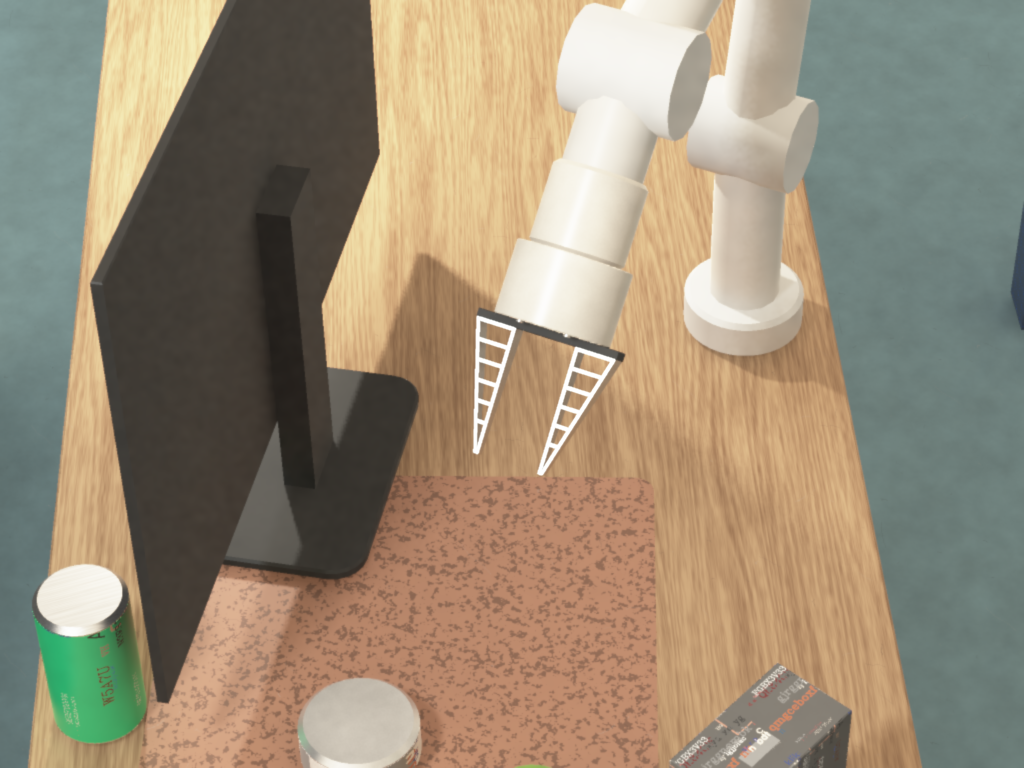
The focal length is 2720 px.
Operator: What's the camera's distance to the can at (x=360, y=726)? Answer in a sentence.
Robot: The depth at the can at (x=360, y=726) is 1.88 m.
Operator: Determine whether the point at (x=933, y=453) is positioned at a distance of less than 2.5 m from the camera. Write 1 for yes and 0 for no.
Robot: 0
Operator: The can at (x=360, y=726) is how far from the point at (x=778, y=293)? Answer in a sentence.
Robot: The can at (x=360, y=726) lies at a distance from the point at (x=778, y=293) of about 0.55 m.
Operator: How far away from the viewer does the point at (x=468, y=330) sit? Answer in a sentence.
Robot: The point at (x=468, y=330) is at a depth of 2.23 m.
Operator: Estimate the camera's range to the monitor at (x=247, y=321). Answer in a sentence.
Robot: Relative to the camera, the monitor at (x=247, y=321) sits at a depth of 1.92 m.
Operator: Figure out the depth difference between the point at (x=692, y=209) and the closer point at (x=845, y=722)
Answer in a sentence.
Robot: From the viewpoint, the point at (x=692, y=209) is farther than the point at (x=845, y=722) by approximately 0.61 m.
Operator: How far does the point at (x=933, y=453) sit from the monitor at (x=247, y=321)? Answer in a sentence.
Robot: The monitor at (x=247, y=321) and the point at (x=933, y=453) sit about 1.64 m from each other.
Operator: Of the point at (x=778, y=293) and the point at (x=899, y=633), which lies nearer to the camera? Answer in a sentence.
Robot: Comparing the point at (x=778, y=293) with the point at (x=899, y=633), the nearer to the camera is the point at (x=778, y=293).
